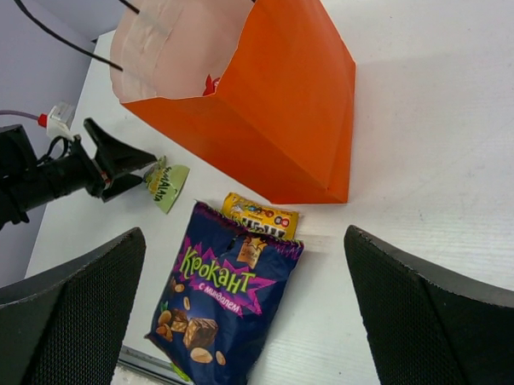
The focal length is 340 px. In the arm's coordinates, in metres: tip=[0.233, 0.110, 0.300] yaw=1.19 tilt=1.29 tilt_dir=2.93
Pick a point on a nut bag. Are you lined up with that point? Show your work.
Nut bag: pixel (225, 303)
Going straight down, the gripper lands at: (378, 278)
Offset right in the image ≈ -0.173 m
Offset up in the image ≈ -0.026 m
Image right, in the arm's axes = (cos(yaw), sin(yaw)) = (cos(1.19), sin(1.19)) = (0.372, 0.928)
Image up, in the arm's axes = (-sin(yaw), cos(yaw)) = (-0.928, 0.372)
Move = offset right × image right + offset up × image up = -0.173 × (0.372, 0.928) + (-0.026) × (-0.928, 0.372) = (-0.040, -0.170) m
New position = tip + move = (0.233, 0.110) + (-0.040, -0.170) = (0.193, -0.060) m
Length of the move = √((-0.040)² + (-0.170)²) = 0.175 m
Lined up (within 0.02 m)? 0.175 ≥ 0.02, so no
